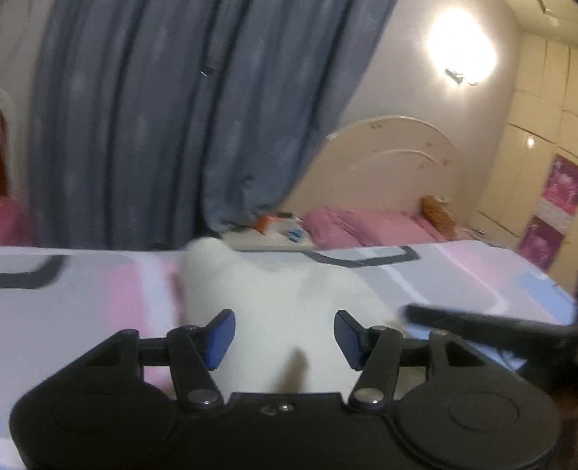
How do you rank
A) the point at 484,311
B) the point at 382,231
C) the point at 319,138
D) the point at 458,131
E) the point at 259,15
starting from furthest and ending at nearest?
the point at 458,131 → the point at 382,231 → the point at 319,138 → the point at 259,15 → the point at 484,311

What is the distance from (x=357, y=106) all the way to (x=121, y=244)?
1296mm

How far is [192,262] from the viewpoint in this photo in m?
0.28

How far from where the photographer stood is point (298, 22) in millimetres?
918

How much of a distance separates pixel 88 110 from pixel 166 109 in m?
0.31

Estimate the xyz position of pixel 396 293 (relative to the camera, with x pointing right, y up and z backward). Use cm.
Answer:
(15.5, -8.3, -37.6)

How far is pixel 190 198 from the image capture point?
113.0cm

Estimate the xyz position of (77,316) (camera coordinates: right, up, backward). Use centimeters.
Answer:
(-18.9, -6.9, -18.9)

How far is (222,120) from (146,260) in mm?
867

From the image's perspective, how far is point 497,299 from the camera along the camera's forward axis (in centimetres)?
43.8

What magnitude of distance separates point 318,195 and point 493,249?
0.93 m

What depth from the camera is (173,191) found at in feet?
3.63

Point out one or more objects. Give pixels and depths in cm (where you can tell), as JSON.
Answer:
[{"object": "patterned bed sheet", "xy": [86, 295], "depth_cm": 21.4}, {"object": "cluttered side table", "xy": [278, 227], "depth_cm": 130.9}, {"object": "dark blurred bar", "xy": [482, 325]}, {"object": "cream headboard", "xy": [388, 163], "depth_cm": 155.8}, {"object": "small white garment", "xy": [278, 295]}]

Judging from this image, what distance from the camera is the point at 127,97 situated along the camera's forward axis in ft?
2.64

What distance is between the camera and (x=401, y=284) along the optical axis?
40.2cm

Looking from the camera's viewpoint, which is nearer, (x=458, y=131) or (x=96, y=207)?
(x=96, y=207)

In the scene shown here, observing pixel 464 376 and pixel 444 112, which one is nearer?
pixel 464 376

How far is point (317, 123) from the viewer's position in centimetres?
114.4
